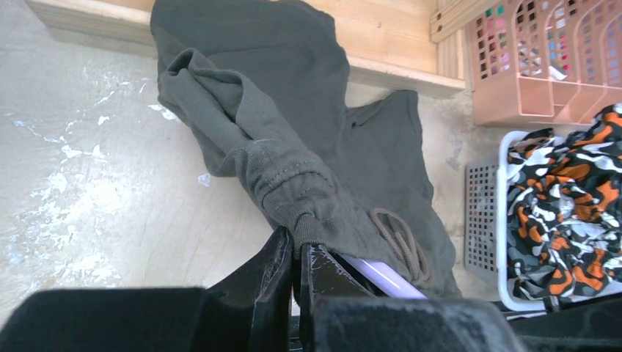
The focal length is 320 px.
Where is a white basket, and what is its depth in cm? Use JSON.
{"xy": [486, 176], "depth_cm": 50.2}
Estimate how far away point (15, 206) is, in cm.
33.0
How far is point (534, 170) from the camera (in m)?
0.479
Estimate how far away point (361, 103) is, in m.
0.492
